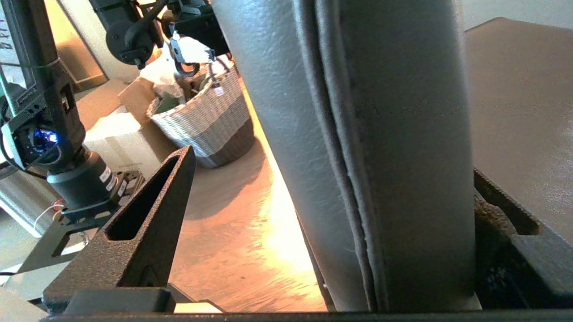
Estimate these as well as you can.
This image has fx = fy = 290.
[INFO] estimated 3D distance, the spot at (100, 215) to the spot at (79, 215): 32 mm
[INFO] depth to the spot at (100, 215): 487 mm
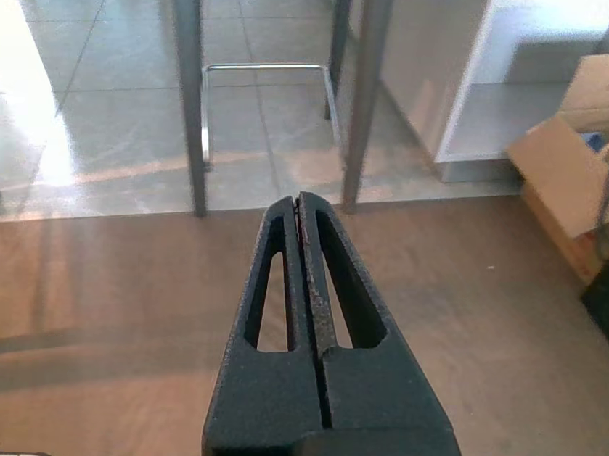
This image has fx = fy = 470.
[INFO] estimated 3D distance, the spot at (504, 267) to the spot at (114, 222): 836 mm
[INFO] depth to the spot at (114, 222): 1002 mm
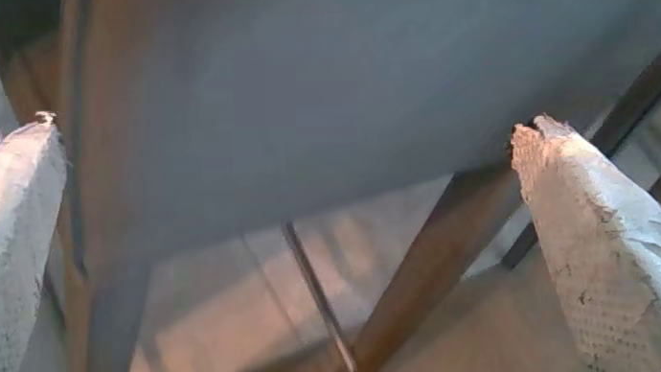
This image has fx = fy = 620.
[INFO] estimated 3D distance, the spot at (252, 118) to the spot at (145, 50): 64 mm
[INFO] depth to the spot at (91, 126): 202 mm
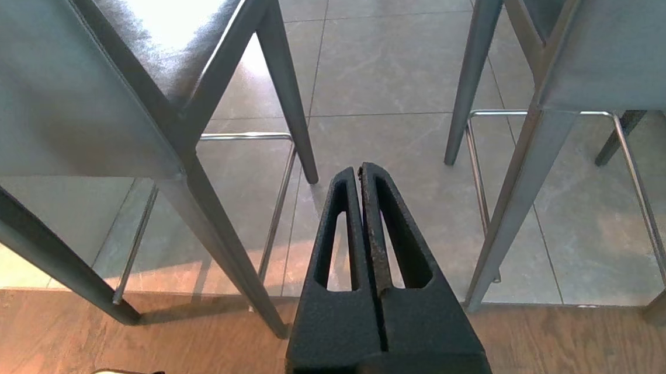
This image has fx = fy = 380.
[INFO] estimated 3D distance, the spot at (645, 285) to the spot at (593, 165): 321 mm
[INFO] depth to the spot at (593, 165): 955 mm
